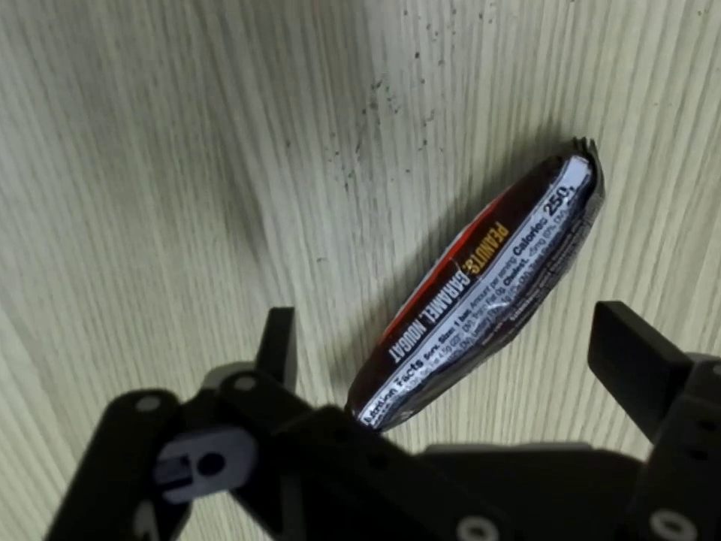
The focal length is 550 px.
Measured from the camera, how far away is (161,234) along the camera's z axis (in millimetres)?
174

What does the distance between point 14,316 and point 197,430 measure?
0.112 m

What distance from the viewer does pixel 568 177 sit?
0.166m

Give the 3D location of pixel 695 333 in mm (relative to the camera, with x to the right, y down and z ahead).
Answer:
(131, 25, 221)

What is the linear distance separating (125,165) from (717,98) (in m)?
0.183

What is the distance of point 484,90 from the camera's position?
165 mm

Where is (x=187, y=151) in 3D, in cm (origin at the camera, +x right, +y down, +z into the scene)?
(-5.2, -3.5, 16.2)

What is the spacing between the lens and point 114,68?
14.8cm

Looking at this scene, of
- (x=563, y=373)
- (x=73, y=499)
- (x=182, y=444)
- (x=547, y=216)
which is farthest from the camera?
(x=563, y=373)

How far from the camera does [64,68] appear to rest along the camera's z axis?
0.480ft

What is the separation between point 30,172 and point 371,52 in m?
0.105

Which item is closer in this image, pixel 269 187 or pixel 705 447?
pixel 705 447

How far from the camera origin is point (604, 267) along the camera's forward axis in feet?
0.659

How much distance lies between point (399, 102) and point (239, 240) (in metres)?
0.067

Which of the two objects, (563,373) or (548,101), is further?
(563,373)

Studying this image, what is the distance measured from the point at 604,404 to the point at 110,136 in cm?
21.6

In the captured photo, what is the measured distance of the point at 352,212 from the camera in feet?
0.586

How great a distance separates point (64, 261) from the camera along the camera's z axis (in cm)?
17.4

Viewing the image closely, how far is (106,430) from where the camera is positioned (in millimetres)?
99

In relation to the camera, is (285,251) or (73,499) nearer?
(73,499)

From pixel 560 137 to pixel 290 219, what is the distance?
0.291 feet

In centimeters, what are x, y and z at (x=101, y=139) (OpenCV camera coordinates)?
(-7.5, -3.8, 15.7)

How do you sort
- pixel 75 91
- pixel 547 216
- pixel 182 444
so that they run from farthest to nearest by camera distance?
pixel 547 216
pixel 75 91
pixel 182 444
